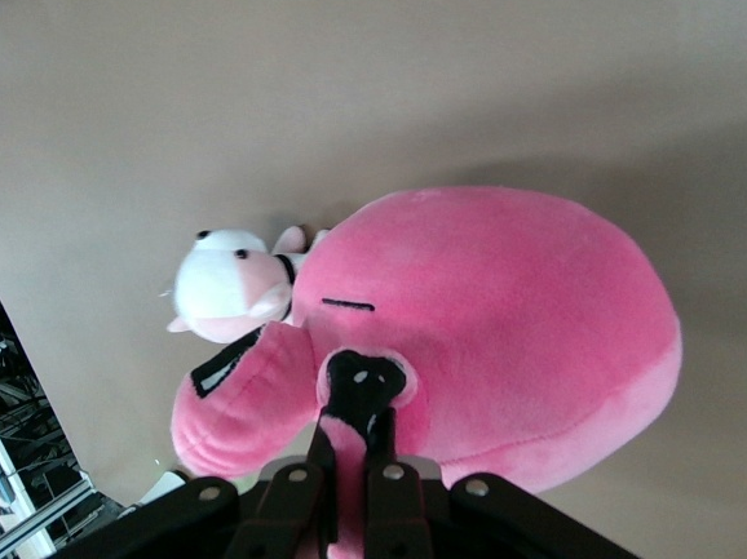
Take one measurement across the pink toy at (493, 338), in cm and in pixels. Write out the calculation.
True span ≈ 17.7 cm
Endpoints: (265, 327), (680, 347)
Apparent span = √((680 - 265)² + (347 - 327)²) = 415 px
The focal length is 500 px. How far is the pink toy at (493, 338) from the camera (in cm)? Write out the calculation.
Depth = focal length × true span / apparent span = 500 × 17.7 / 415 = 21.3 cm
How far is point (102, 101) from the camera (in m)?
0.731
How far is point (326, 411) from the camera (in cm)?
14.6
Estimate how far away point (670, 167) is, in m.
0.354
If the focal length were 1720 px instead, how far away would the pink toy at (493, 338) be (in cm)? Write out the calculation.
Depth = focal length × true span / apparent span = 1720 × 17.7 / 415 = 73.4 cm
